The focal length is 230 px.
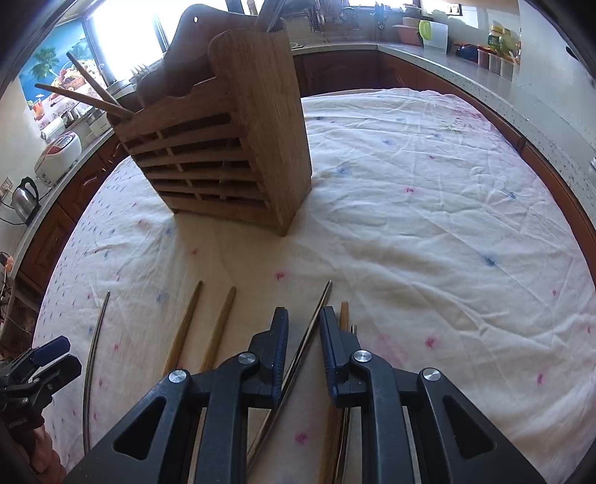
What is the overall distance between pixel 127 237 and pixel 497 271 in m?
0.358

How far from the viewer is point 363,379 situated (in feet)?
0.243

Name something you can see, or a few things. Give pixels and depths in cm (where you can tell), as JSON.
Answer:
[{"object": "metal chopstick", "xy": [310, 328], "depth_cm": 12.6}, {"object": "kettle", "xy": [24, 194]}, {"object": "wooden chopstick", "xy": [345, 317], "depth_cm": 12.4}, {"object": "wooden slatted utensil holder", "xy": [227, 149], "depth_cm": 11.6}]

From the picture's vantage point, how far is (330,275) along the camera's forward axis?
14.2cm

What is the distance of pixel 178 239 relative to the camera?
189mm

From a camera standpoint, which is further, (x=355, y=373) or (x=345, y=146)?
(x=345, y=146)

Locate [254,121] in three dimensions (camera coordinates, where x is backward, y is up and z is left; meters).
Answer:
(-0.103, 0.070, 0.025)

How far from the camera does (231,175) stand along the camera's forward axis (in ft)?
0.439

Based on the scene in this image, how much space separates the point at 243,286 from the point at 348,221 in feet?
0.286

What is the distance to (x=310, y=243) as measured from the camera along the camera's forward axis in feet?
0.522

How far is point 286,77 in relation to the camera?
107mm

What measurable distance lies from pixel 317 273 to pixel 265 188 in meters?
0.062

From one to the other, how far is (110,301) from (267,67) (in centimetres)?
23.7

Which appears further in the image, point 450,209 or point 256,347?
point 450,209

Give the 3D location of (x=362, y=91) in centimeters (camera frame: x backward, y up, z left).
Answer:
(-30.9, 28.0, -10.1)

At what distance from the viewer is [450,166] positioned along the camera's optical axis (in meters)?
0.181

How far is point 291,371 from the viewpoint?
11.3cm
